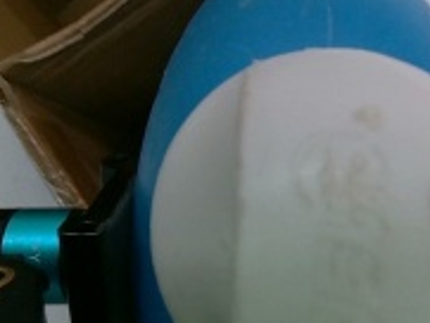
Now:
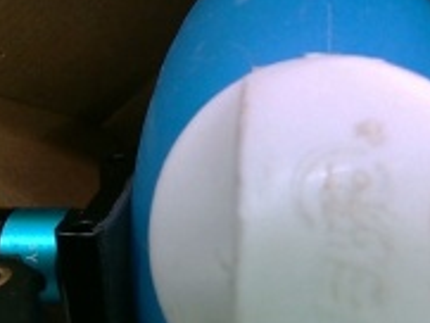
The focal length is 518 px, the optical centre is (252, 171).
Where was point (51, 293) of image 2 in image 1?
on the gripper
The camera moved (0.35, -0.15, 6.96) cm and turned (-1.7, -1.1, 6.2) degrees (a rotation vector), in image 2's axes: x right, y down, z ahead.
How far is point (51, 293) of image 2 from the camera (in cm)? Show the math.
Match in image 1: it moves with the camera, so can't triangulate
Depth: about 7.9 cm
